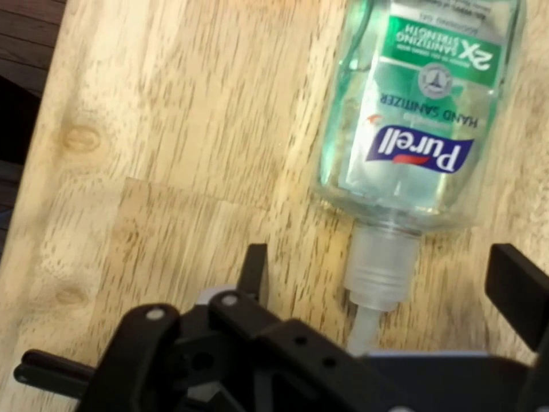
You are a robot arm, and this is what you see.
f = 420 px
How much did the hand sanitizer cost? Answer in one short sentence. The photo can't show what it cost.
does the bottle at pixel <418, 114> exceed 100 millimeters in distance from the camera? Yep
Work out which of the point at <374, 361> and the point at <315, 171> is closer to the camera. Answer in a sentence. Of the two, the point at <374, 361> and the point at <315, 171>, the one nearest the camera is the point at <374, 361>.
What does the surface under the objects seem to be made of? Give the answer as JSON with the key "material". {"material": "wood"}
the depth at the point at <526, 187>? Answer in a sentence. The photo places the point at <526, 187> at a depth of 198 millimeters.
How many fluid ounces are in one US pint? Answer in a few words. 16 fluid ounces
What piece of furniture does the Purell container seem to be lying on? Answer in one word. Table
